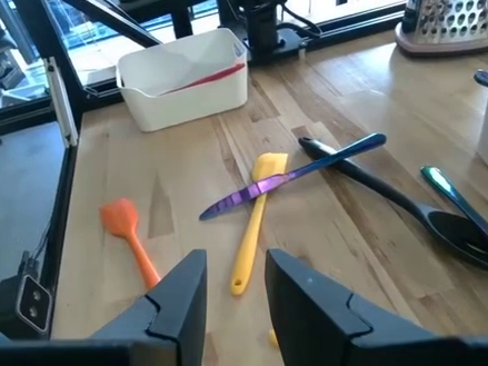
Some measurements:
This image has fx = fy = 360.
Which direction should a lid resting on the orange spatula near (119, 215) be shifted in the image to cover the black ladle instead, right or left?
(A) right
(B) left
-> A
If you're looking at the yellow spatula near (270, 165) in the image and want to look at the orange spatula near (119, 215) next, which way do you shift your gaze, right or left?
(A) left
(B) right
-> A
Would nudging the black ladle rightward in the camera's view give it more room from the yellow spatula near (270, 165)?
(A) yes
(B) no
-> A
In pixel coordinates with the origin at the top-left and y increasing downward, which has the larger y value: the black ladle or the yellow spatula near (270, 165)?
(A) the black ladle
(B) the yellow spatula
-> A
